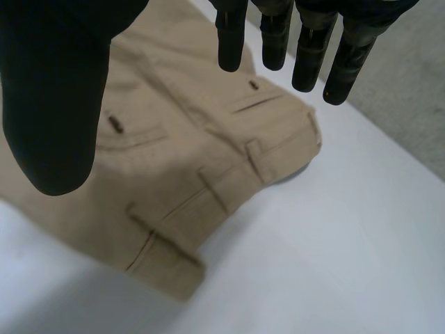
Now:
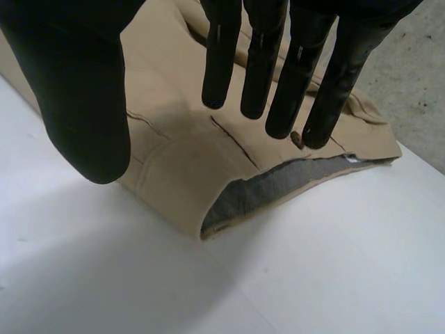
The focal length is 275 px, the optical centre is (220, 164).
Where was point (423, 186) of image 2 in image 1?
[349, 128]
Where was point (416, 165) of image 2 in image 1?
[347, 113]
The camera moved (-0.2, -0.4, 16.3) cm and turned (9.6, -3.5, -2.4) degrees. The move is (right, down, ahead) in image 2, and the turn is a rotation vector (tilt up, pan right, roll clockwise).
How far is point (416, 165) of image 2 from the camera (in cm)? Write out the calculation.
Same point in image 1: (347, 113)
Lens distortion: small
With the camera's turn undone = (347, 113) rotated by (-9.6, 3.5, 2.4) degrees = (367, 165)
Parallax in x = 367 − 416 = -49 px
Pixels from centre = 367 − 220 = 147 px
Depth = (focal length × move right − pixels from centre × move ahead) / parallax = (275 × (-0.2) − 147 × 16.3) / (-49) = (-55 − 2396.1) / (-49) = -2451.1 / (-49) = 50.0 cm
